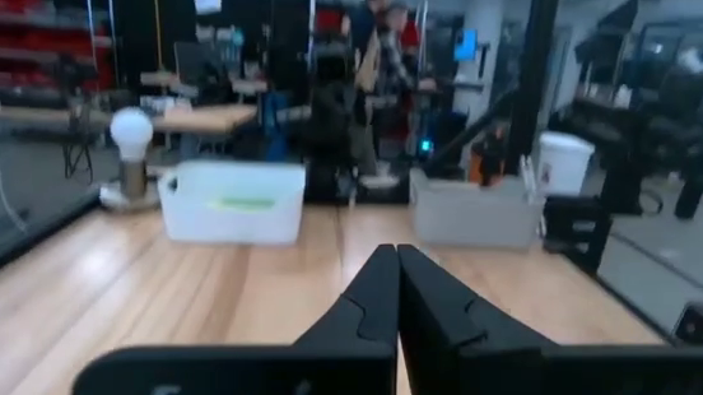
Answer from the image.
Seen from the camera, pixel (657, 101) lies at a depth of 72.7 cm.
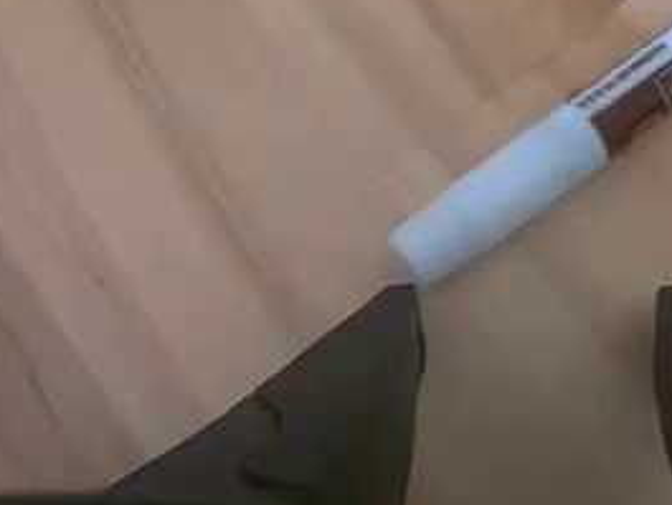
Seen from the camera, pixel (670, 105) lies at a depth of 9.2 cm.
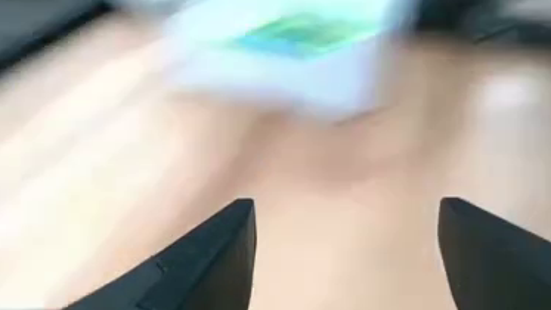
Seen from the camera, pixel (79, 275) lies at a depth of 29.1 cm.
